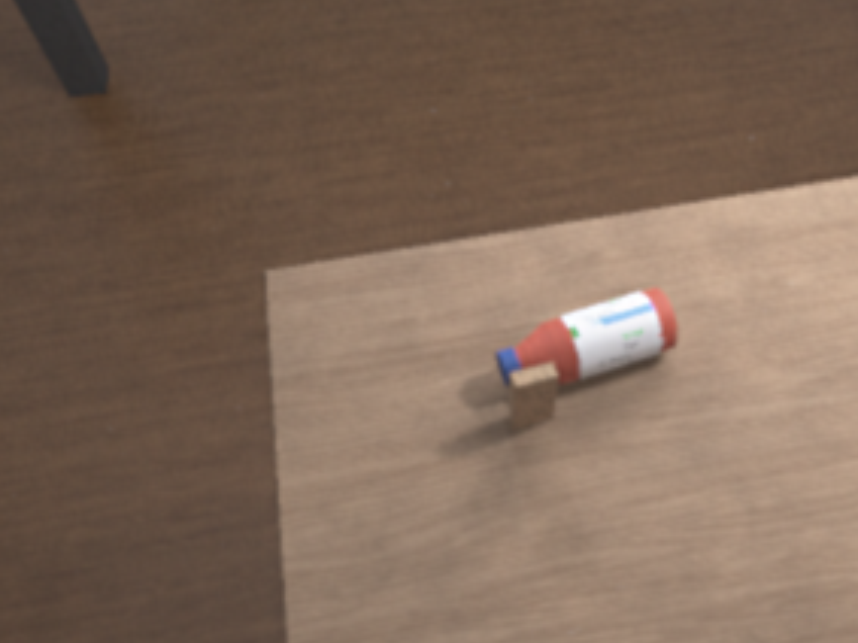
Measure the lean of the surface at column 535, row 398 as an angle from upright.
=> approx. 1°
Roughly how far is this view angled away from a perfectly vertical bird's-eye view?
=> approx. 34°
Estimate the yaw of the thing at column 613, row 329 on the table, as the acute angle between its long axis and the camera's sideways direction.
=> approx. 17°
